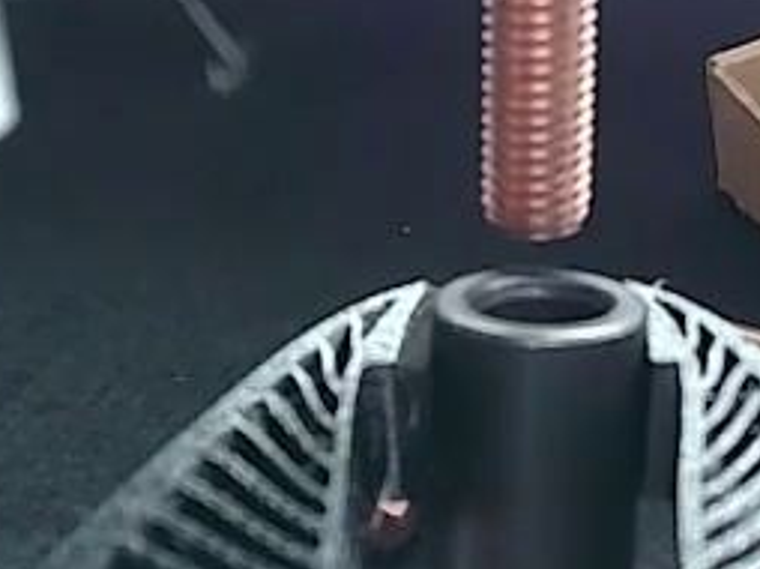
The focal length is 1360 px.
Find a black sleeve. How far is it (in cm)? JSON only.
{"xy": [534, 498], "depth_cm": 11.9}
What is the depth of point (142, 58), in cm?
50.4
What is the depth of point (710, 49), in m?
0.46
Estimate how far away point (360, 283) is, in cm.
36.7
